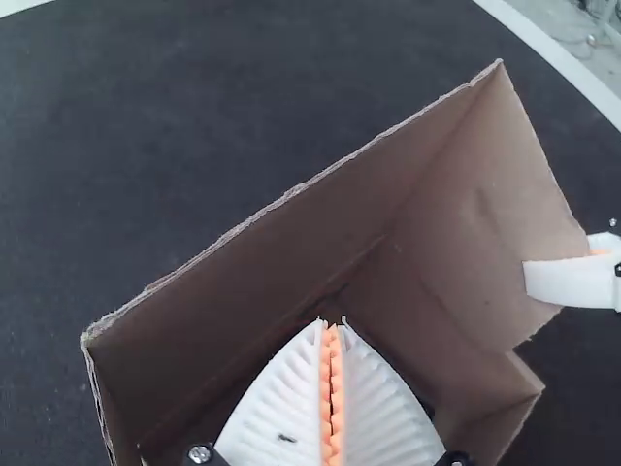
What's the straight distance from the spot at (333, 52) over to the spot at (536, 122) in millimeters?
256 millimetres
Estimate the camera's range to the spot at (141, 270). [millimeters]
367 millimetres
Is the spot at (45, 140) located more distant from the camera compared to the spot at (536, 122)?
no
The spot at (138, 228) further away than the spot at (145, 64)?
no
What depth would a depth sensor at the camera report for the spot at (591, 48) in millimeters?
2757 millimetres
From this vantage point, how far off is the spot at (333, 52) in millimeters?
594 millimetres
